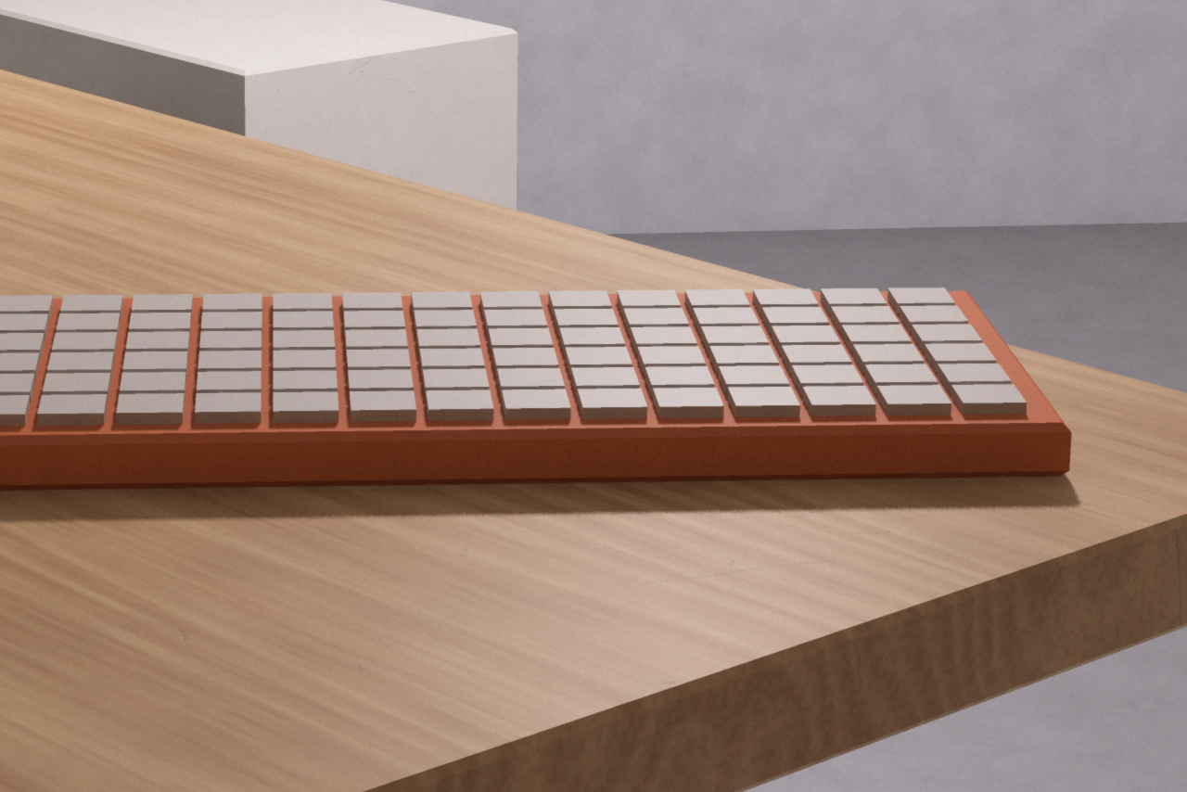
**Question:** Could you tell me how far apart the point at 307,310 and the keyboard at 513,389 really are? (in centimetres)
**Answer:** 9.4 centimetres.

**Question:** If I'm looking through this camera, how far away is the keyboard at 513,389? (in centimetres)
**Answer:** 86.6 centimetres.

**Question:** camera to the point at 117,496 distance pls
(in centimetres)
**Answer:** 83.4 centimetres.

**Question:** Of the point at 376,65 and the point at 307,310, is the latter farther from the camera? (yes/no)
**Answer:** No.

